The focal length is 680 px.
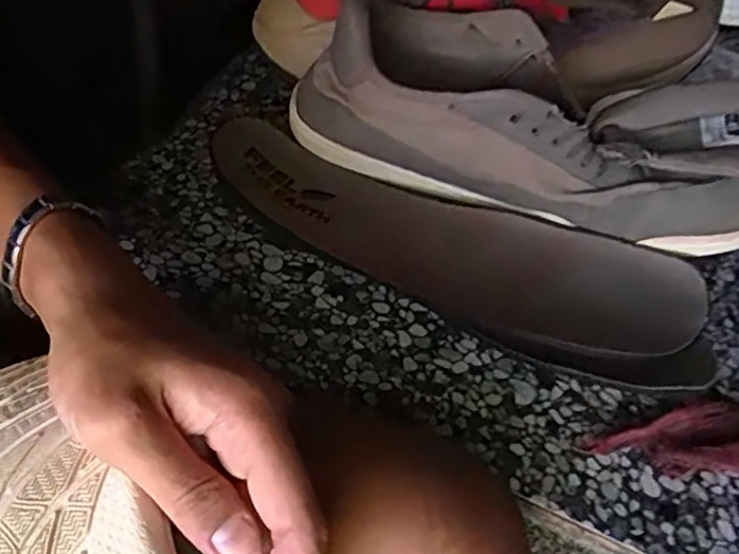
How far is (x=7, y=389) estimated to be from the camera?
260 millimetres

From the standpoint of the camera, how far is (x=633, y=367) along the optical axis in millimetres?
331

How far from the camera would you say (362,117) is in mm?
402

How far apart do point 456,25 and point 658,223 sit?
166 mm

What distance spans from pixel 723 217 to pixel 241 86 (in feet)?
1.030

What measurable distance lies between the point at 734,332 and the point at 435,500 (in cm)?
23.8

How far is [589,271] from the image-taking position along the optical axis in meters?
0.415

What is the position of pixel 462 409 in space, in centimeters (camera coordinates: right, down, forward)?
(4.3, 6.4, 32.9)

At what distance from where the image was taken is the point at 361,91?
39.0 centimetres

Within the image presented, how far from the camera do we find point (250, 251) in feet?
1.254

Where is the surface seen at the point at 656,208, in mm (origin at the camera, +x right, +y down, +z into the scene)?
(150, -34, 397)

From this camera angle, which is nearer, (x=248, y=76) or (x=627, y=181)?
(x=627, y=181)

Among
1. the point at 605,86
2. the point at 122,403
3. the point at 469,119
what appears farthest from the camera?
the point at 605,86

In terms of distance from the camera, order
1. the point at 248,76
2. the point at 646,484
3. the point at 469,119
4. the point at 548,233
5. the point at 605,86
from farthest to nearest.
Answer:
the point at 248,76
the point at 605,86
the point at 548,233
the point at 469,119
the point at 646,484

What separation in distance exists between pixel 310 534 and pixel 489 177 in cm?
25.4

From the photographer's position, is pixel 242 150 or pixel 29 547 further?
pixel 242 150

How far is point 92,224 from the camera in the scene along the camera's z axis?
0.270m

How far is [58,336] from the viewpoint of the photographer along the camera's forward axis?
0.230 m

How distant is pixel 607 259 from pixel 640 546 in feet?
0.543

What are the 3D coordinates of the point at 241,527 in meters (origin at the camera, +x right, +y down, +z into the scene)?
(-0.042, 0.083, 0.214)

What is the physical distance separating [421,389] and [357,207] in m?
0.158

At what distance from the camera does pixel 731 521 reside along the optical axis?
1.025 feet
